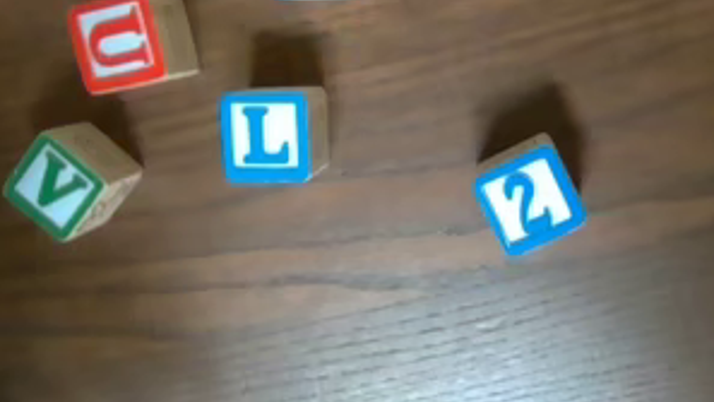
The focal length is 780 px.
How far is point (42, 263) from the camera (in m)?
0.32
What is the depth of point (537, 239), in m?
0.26
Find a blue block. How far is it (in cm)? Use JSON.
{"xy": [525, 191], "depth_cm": 25.9}
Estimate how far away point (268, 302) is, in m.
0.31
